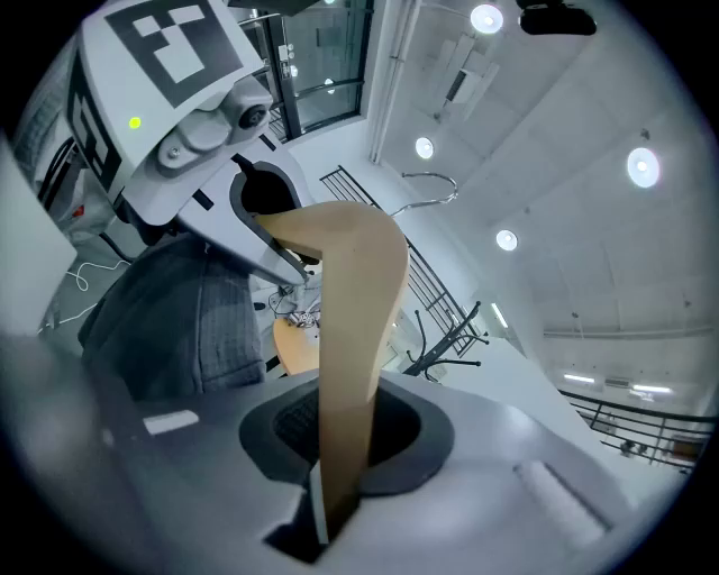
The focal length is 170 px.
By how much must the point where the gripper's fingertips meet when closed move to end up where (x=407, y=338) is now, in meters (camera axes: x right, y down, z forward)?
(1.199, 1.287, 3.810)

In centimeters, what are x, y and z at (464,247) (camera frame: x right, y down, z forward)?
(290.4, -97.6, 413.8)

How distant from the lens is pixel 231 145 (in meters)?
0.077

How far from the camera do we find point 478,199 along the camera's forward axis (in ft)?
11.175

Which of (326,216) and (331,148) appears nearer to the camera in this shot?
(326,216)

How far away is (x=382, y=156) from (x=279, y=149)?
5853 millimetres

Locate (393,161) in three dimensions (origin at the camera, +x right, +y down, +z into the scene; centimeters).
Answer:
(106.3, -363.7, 435.5)

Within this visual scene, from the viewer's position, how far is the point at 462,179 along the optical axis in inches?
135.47

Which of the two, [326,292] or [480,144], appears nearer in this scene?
[326,292]

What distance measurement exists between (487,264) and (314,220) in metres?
5.180

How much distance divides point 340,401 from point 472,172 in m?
4.962

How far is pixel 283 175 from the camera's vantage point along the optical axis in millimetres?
113

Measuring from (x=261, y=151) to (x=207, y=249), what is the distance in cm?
8.1

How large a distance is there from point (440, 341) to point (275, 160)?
889mm

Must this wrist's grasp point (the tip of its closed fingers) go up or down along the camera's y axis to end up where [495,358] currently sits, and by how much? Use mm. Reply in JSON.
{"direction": "down", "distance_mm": 1456}

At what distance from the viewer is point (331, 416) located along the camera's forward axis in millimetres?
72

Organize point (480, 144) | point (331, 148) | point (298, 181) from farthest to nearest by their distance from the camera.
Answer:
point (331, 148)
point (480, 144)
point (298, 181)

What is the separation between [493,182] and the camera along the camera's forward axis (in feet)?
9.707

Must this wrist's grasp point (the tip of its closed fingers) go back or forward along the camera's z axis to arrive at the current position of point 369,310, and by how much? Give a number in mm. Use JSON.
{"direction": "back", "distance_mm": 22}

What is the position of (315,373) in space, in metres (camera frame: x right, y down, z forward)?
(-0.025, 0.053, 0.092)

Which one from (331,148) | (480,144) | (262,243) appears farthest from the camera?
(331,148)

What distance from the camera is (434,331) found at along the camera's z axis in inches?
145.25

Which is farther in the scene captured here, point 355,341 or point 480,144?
point 480,144

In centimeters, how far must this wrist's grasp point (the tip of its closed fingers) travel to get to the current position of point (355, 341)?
3.6

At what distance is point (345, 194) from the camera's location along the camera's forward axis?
4331mm

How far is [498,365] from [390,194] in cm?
479.1

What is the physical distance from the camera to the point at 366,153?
445.2 cm
